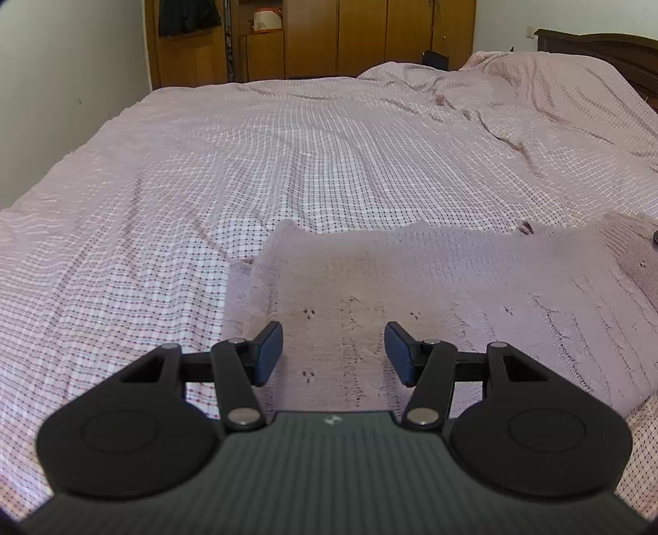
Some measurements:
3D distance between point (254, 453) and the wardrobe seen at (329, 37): 2767 mm
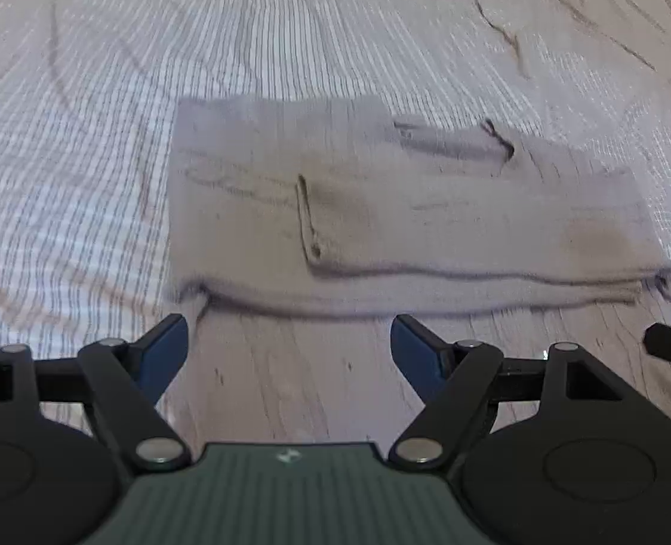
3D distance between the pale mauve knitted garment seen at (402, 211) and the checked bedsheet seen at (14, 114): 321 mm
